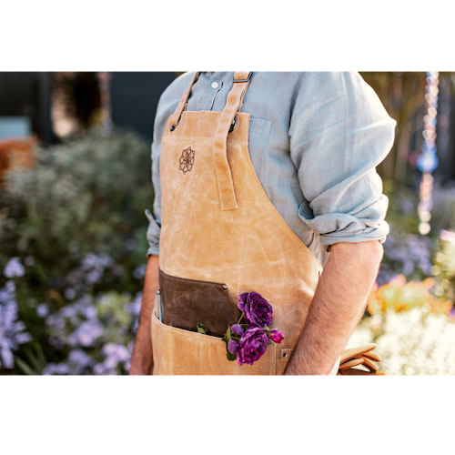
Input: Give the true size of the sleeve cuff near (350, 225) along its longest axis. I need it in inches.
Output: 6.2 in
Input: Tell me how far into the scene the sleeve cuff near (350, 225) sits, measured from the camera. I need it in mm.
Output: 1215 mm
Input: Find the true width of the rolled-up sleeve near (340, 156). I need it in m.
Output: 0.192 m
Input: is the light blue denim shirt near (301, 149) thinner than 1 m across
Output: yep
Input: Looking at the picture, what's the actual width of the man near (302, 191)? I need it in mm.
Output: 480 mm
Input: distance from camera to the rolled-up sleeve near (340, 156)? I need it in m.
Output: 1.205 m
